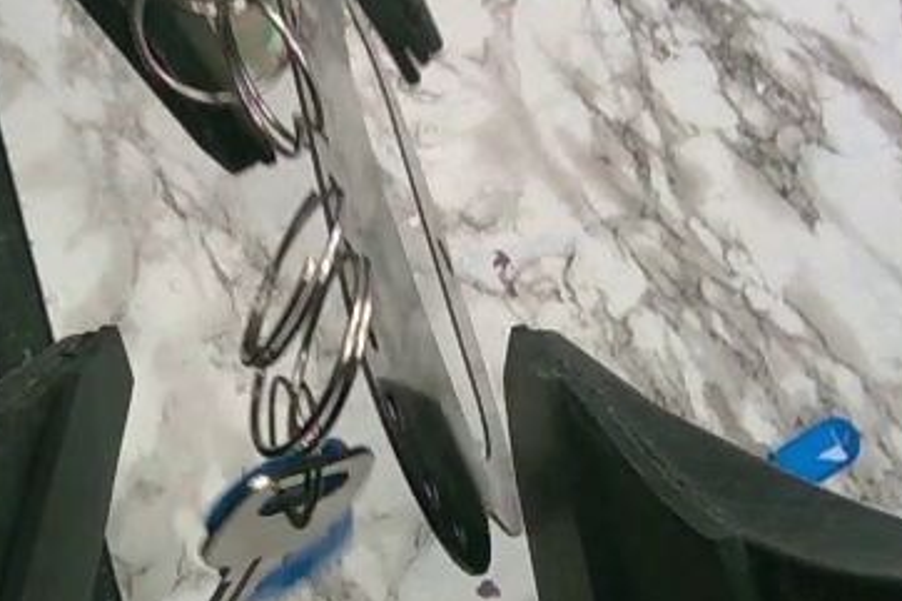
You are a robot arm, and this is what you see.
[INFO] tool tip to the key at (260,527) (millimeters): 30
